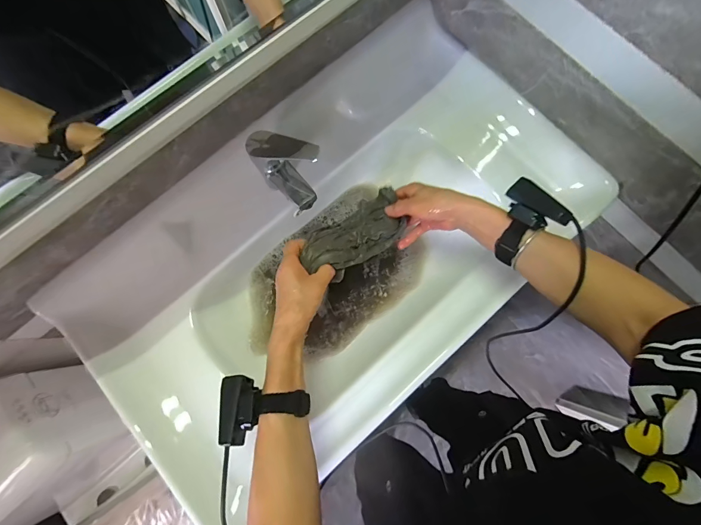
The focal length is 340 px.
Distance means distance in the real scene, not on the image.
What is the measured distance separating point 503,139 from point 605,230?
0.285 m

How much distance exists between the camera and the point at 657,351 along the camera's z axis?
274 mm

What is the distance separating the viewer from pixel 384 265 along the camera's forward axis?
684mm

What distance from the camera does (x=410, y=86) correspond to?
628 mm

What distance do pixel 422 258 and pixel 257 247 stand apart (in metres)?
0.320

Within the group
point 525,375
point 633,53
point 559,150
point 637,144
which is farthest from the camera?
point 525,375

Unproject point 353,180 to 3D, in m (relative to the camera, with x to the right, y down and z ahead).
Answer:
(0.005, -0.168, 0.691)

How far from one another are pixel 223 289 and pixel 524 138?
0.604 metres

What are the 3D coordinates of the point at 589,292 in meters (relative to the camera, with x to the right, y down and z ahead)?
(0.253, 0.031, 0.365)

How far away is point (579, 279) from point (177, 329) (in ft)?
1.864

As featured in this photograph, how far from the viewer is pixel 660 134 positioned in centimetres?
47.5

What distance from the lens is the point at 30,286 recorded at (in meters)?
0.502

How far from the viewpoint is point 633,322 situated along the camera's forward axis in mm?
333

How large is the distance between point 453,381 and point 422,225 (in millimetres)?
1080

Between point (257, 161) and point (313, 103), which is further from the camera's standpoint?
point (313, 103)

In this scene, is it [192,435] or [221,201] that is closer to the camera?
[192,435]

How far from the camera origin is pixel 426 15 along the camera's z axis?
1.922ft

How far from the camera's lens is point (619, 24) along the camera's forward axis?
42.1 cm

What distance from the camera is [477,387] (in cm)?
140.1

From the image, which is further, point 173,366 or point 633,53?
point 173,366

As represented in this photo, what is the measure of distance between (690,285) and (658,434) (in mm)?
562

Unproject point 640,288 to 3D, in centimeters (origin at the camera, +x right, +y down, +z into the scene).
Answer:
(28.5, 2.6, 33.9)

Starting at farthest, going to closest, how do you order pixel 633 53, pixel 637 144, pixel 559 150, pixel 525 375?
pixel 525 375, pixel 559 150, pixel 637 144, pixel 633 53
